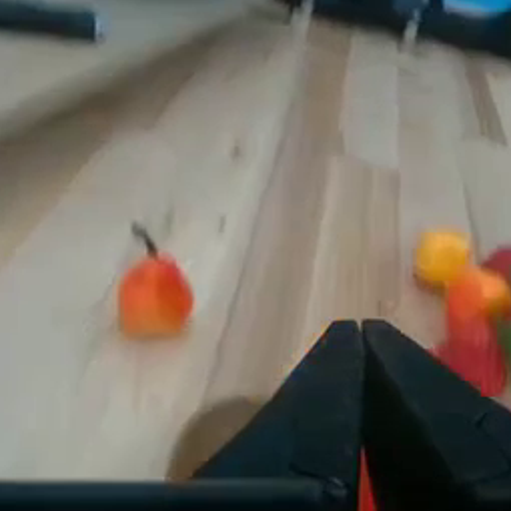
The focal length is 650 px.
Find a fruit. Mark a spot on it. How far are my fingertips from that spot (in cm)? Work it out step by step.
Where the fingertips would meet: pixel (369, 348), depth ≈ 11.0 cm
Fruit: pixel (155, 295), depth ≈ 25.4 cm
Forward = object depth - fingertip depth = 25.4 - 11.0 = 14.4 cm
Right of the fingertips ≈ -7.0 cm
Down from the fingertips ≈ 0.5 cm
Straight-line distance = sqrt(forward^2 + right^2 + down^2) = sqrt(14.4^2 + (-7.0)^2 + 0.5^2) = 16.0 cm
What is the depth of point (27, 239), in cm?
29.4
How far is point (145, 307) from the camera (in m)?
0.25
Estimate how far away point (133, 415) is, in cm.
23.2
